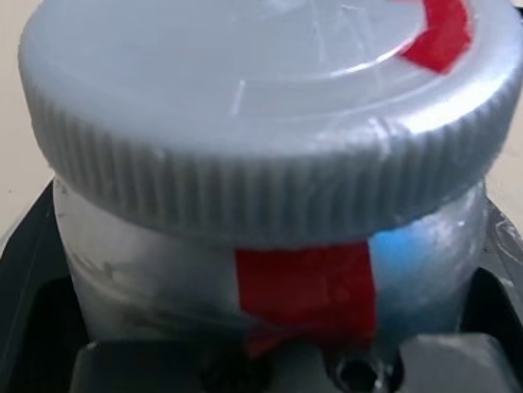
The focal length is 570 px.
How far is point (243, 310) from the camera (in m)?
0.062
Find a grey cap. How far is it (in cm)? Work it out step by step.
Location: (247, 88)
Edge pixels: (25, 87), (520, 87)
Size in pixels = 520 - 25 = 495 px
True size ≈ 5.5 cm
Distance = focal length · true size / size in pixels = 570 · 5.5 / 495 = 6.3 cm
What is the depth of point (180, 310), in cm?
6.5
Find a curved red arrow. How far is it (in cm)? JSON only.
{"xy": [444, 41], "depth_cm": 6.4}
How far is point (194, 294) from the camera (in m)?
0.064
